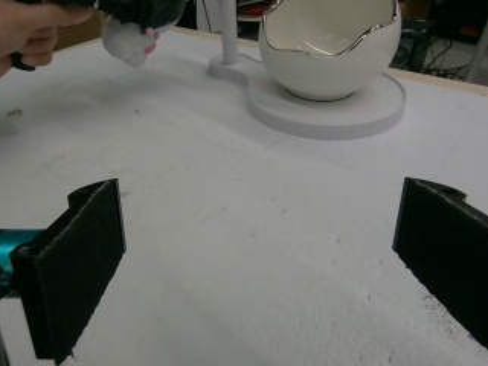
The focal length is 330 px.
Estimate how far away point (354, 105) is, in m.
0.320
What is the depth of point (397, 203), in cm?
23.3
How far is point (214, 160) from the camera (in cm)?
28.9
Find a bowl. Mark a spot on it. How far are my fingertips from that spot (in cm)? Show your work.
Where the fingertips would meet: pixel (249, 208), depth ≈ 11.2 cm
Bowl: pixel (328, 40), depth ≈ 35.2 cm
Ahead = object depth - fingertip depth = 35.2 - 11.2 = 24.0 cm
Right of the fingertips ≈ 10.4 cm
Down from the fingertips ≈ -16.2 cm
Total distance = √(ahead² + right² + down²) = √(24.0² + 10.4² + (-16.2)²) = 30.8 cm
